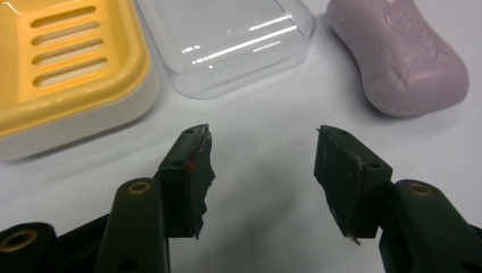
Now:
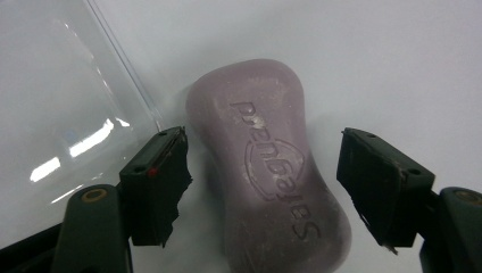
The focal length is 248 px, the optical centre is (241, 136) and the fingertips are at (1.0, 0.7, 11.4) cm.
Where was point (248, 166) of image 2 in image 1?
[386, 19]
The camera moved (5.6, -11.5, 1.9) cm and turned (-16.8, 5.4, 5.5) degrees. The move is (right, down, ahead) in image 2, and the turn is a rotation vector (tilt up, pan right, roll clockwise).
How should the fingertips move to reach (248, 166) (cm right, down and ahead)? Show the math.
Match in image 1: (386, 19)
Lens distortion: small
Corrected for the turn = (386, 19) rotated by (16.8, -5.4, -5.5) degrees = (366, -93)
Parallax in y = -93 - 166 = -259 px
Pixels from centre = -93 - 136 = -229 px
Depth = (focal length · move down - pixels from centre · move ahead) / parallax = (248 · (-11.5) - (-229) · 1.9) / (-259) = (-2852 - (-435.1)) / (-259) = -2416.9 / (-259) = 9.3 cm
Right of the camera = (x - centre x) · depth / focal length = (248 - 241) · 9.3 / 248 = 0.3 cm
Down from the camera = (y - centre y) · depth / focal length = (166 - 136) · 9.3 / 248 = 1.1 cm
From the fingertips = (right, down, depth) - fingertips = (0.3, 1.1, 9.3) - (1.0, 0.7, 11.4) = (-0.7, 0.4, -2.1) cm
Between the fingers? yes
